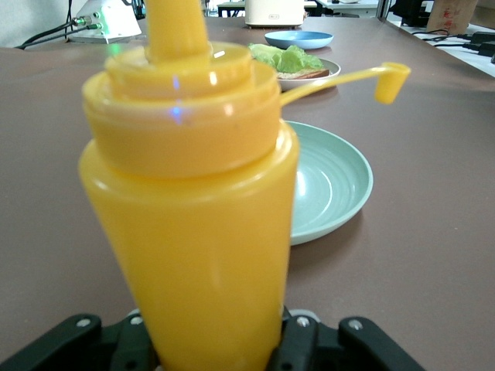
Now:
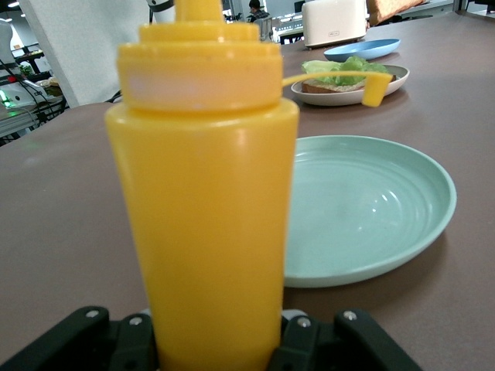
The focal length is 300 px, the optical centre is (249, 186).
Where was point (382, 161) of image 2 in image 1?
[317, 147]
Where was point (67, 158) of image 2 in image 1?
out of view
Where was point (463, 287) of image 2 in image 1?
[372, 248]
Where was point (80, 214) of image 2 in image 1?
[8, 176]
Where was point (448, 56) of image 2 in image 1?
[371, 58]
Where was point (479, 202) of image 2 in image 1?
[386, 186]
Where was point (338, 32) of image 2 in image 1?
[278, 15]
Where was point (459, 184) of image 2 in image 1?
[374, 171]
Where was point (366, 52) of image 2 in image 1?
[304, 42]
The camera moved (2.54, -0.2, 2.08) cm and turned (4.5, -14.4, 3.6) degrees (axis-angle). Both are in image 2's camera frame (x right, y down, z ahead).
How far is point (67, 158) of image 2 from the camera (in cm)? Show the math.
Match in image 1: out of view, so can't triangulate
Estimated depth ≈ 52.2 cm
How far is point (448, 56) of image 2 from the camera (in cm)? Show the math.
Match in image 1: (371, 58)
Lens distortion: small
Corrected for the turn = (371, 58) rotated by (-4.5, 14.4, -3.6) degrees = (456, 58)
Shift in x = 456 - 448 = 8 px, too small to triangulate
Estimated depth ≈ 63.8 cm
